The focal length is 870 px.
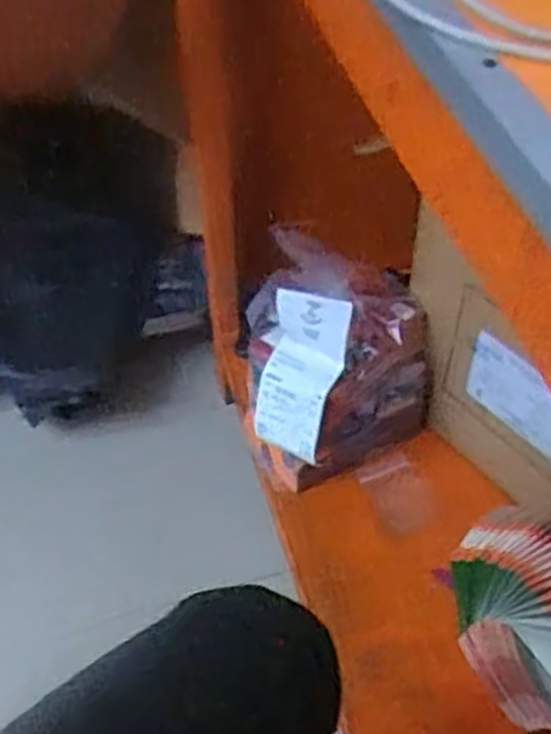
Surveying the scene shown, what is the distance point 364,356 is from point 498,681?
35.1cm

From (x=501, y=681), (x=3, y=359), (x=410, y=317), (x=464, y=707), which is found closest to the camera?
(x=501, y=681)

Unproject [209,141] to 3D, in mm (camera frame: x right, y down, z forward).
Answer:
(-89, -308, 1215)

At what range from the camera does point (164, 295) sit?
1280 mm

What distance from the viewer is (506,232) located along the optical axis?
0.815m

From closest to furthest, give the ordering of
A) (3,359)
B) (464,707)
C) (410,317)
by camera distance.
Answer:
(464,707) < (410,317) < (3,359)

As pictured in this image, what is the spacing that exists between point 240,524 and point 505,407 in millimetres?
514

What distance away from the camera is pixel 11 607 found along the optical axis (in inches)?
52.28

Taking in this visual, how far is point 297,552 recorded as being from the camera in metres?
1.010

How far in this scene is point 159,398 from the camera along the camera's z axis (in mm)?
1258

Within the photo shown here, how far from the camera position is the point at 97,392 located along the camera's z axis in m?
1.243

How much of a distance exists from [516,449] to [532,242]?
25.0 centimetres

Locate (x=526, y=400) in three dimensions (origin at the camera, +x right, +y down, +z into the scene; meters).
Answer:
(0.269, 0.037, 0.910)

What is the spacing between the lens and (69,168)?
4.260ft

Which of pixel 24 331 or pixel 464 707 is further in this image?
pixel 24 331

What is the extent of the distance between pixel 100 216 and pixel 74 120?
0.449 ft

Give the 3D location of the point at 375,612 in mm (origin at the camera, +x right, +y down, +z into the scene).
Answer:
(112, 275, 955)

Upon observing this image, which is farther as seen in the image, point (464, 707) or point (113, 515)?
point (113, 515)

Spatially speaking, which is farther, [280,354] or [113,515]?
[113,515]

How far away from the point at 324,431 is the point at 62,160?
2.027ft

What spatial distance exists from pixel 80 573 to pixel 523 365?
2.500 ft

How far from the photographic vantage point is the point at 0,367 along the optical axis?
120.1cm

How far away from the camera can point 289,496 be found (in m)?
1.034
